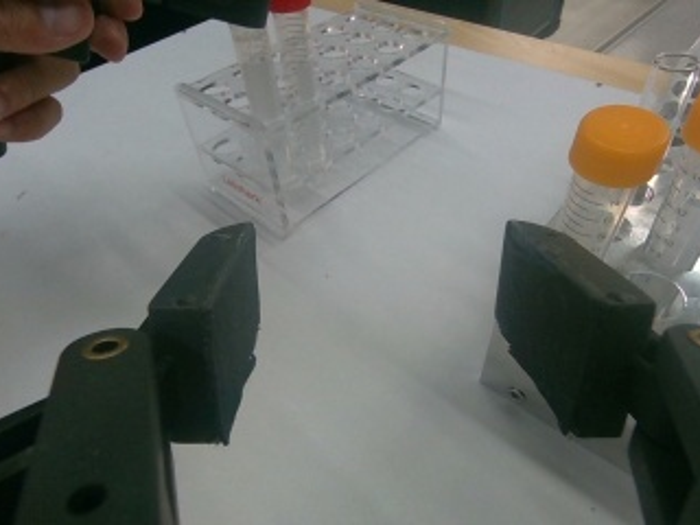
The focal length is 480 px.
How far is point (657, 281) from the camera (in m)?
0.15
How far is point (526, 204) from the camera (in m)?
0.29
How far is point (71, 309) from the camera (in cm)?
25.8
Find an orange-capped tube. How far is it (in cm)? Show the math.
Position in the image: (624, 134)
Opposite edges: (569, 156), (633, 188)
Apparent size = √((633 - 569)² + (188 - 156)²) = 72 px
Physical size ≈ 1.7 cm
Distance = focal length × physical size / apparent size = 480 × 1.7 / 72 = 11.3 cm
